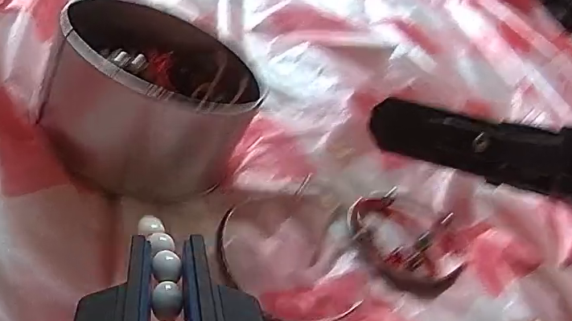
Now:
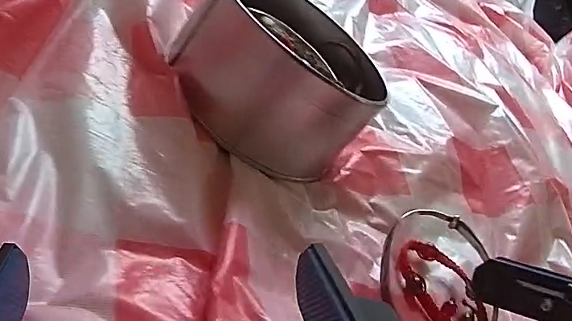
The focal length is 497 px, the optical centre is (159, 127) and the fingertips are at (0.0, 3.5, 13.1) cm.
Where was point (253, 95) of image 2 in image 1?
[122, 135]
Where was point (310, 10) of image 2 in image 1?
[167, 22]
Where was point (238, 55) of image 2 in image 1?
[97, 101]
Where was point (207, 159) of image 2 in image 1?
[92, 215]
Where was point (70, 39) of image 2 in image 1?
out of view
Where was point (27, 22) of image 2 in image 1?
out of view
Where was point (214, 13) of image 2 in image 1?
[61, 67]
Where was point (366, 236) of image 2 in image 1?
[276, 232]
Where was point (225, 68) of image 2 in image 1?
[89, 116]
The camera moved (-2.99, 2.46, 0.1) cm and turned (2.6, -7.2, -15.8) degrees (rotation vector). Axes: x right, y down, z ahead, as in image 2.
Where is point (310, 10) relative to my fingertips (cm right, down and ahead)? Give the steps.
Match in image 1: (167, 22)
Lens distortion: too large to triangulate
Estimated depth ≈ 25.5 cm
Right of the camera ≈ 8.2 cm
Down from the camera ≈ -6.3 cm
From the fingertips = (right, down, depth) - fingertips = (8.2, -6.3, 25.5) - (0.0, 3.5, 13.1) = (8.2, -9.8, 12.4) cm
If I closed now, would that point be between the fingertips? no
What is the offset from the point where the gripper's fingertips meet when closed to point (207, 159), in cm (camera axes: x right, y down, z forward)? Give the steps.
Match in image 1: (92, 215)
Lens distortion: small
Without the rotation = (92, 215) rotated by (-2.6, 7.2, 15.8) degrees = (129, 224)
Disparity in x = 129 - 207 = -78 px
Pixels from centre = 129 - 159 = -30 px
Depth = (focal length · move right - pixels from centre · move ahead) / disparity = (497 · (-2.99) - (-30) · 0.1) / (-78) = (-1486.03 - (-3)) / (-78) = -1483.03 / (-78) = 19.0 cm
Right of the camera = (x - centre x) · depth / focal length = (207 - 159) · 19.0 / 497 = 1.8 cm
Down from the camera = (y - centre y) · depth / focal length = (159 - 127) · 19.0 / 497 = 1.2 cm
From the fingertips = (right, down, depth) - fingertips = (1.8, 1.2, 19.0) - (0.0, 3.5, 13.1) = (1.8, -2.3, 5.9) cm
If I closed now, would that point be between the fingertips? no
